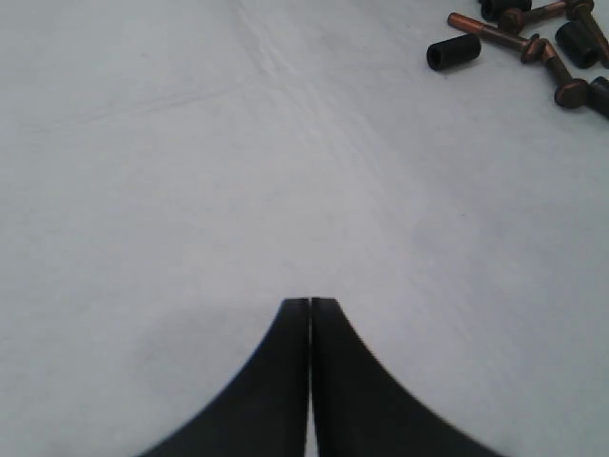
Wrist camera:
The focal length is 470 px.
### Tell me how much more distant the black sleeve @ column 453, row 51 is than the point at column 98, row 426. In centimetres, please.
roughly 14.7 cm

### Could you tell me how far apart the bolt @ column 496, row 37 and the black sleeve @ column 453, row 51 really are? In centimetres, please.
roughly 5.2 cm

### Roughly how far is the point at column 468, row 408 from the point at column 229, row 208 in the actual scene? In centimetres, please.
roughly 14.6 cm

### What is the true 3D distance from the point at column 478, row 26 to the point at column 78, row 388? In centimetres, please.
roughly 35.2 cm

